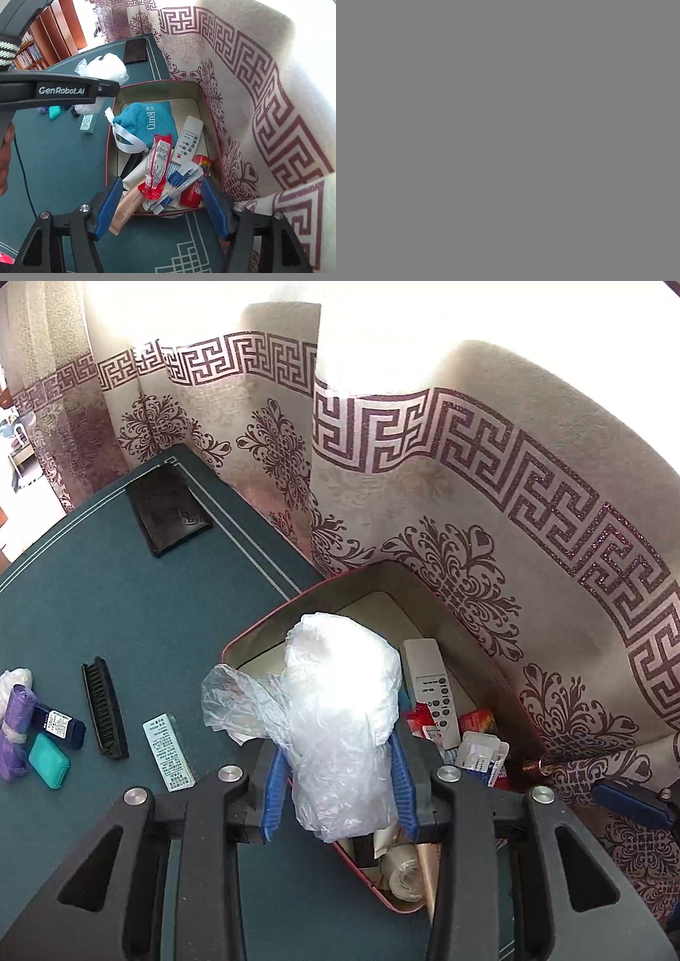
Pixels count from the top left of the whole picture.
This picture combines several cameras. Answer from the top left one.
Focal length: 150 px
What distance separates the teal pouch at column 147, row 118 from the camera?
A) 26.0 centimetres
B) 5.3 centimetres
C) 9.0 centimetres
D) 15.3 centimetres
A
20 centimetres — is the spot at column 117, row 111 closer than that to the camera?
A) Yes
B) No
B
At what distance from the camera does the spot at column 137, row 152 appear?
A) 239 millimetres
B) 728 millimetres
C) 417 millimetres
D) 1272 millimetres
A
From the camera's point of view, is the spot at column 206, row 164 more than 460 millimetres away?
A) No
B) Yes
A
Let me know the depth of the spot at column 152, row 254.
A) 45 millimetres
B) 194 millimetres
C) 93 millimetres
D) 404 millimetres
B
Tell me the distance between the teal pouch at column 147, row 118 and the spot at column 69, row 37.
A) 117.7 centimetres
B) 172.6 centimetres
B
